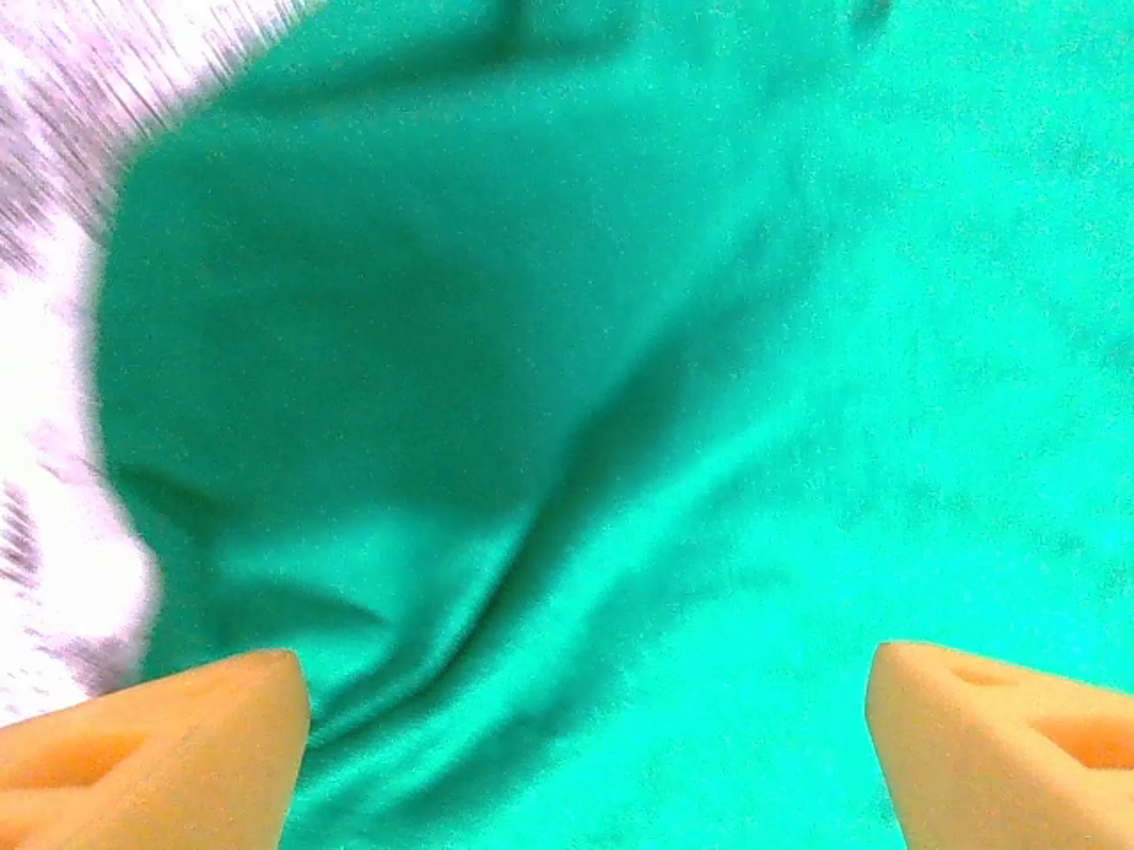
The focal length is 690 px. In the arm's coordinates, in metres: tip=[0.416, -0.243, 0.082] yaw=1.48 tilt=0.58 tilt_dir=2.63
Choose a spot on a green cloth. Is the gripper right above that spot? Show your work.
Green cloth: pixel (592, 367)
Going straight down, the gripper lands at: (515, 601)
Error right in the image: about 0.017 m
Error up in the image: about 0.052 m
Image right, in the arm's axes = (cos(yaw), sin(yaw)) = (cos(1.48), sin(1.48)) = (0.091, 0.996)
Image up, in the arm's axes = (-sin(yaw), cos(yaw)) = (-0.996, 0.091)
Move = error right * image right + error up * image up = 0.017 * (0.091, 0.996) + 0.052 * (-0.996, 0.091) = (-0.050, 0.022) m
Target = tip + move = (0.416, -0.243) + (-0.050, 0.022) = (0.366, -0.221) m
Length of the move = sqrt((-0.050)^2 + 0.022^2) = 0.055 m
Lined up (within 0.02 m)? 0.055 >= 0.02, so no
